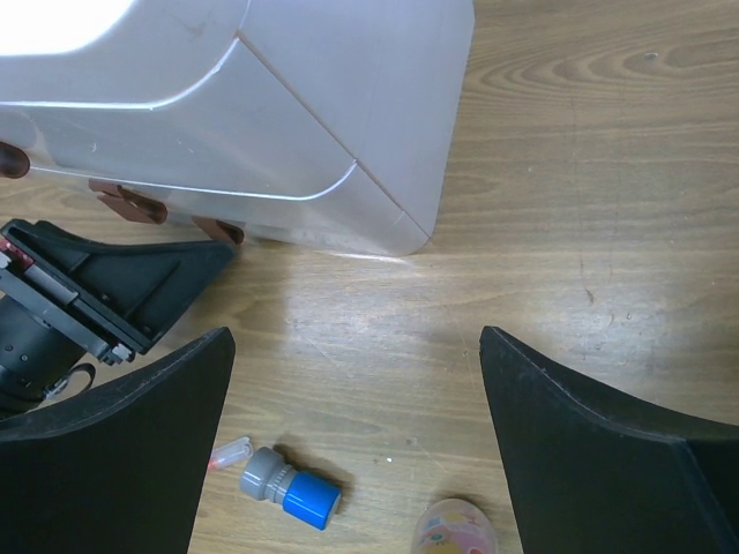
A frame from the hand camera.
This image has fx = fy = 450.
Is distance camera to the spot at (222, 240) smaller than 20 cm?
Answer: No
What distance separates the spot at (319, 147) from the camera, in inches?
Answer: Close to 5.7 in.
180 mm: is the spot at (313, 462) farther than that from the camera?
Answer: Yes
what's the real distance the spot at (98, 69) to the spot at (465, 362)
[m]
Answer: 0.258 m
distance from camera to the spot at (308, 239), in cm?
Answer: The depth is 29.7 cm.
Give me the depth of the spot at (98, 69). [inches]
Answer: It's 3.4 in away.
